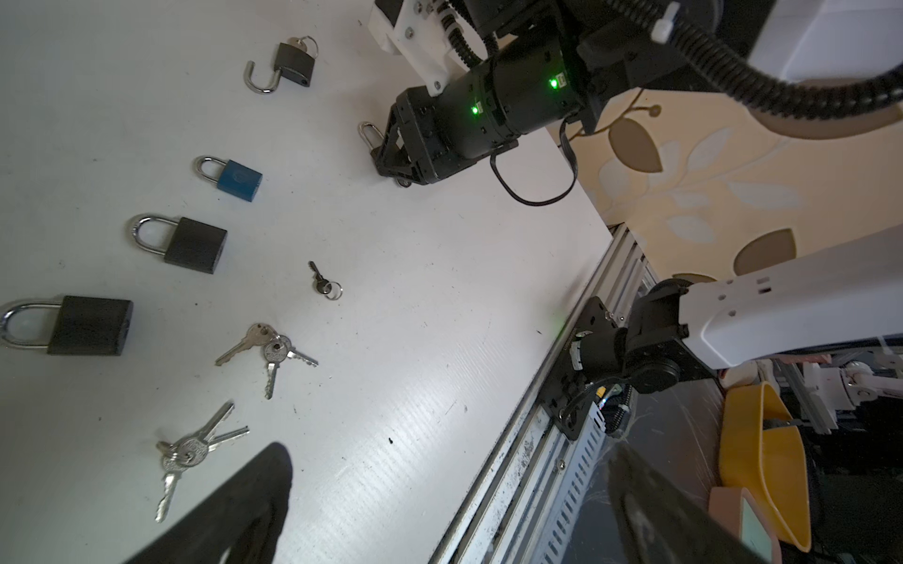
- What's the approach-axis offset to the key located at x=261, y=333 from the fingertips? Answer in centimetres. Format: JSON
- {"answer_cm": 13.6}
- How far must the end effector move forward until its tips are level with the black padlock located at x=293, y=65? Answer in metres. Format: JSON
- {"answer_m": 0.294}
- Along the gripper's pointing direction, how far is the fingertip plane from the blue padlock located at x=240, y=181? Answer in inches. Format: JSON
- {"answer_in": 7.8}
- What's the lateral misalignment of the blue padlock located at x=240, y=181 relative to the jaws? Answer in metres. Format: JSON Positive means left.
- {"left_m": 0.164}
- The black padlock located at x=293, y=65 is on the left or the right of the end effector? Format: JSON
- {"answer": "left"}
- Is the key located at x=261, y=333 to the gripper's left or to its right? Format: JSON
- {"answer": "left"}
